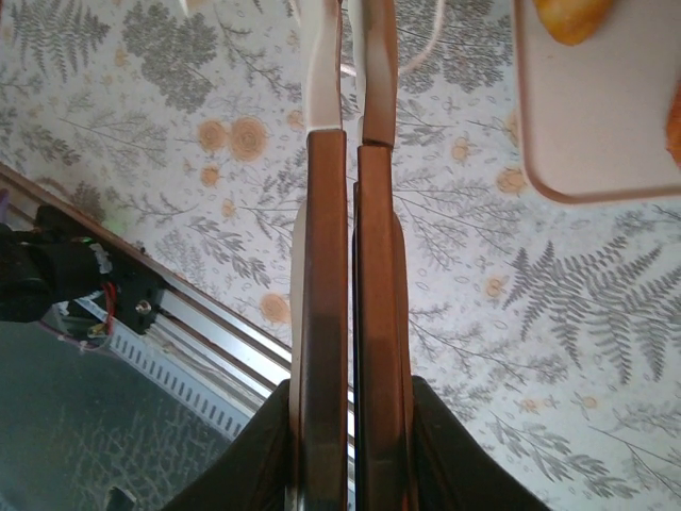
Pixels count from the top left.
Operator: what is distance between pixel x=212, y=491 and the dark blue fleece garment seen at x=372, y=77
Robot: Can't see any dark blue fleece garment.
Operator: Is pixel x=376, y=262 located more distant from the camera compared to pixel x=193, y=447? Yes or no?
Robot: No.
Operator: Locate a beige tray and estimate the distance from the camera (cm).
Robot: x=607, y=128, 27.3 centimeters
